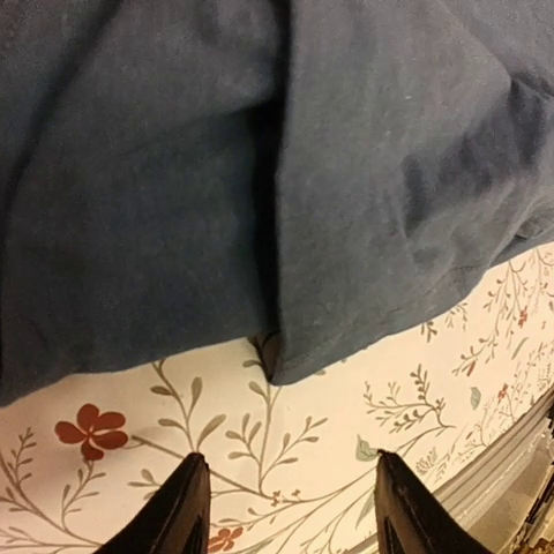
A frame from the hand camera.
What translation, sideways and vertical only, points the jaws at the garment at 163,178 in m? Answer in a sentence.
Centering the claw on the garment at 163,178 means moving it 0.030 metres left and 0.070 metres up.
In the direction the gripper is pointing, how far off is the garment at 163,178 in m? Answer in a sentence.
Ignoring sideways offset, the garment at 163,178 is ahead of the fingertips along the gripper's axis by 0.023 metres.
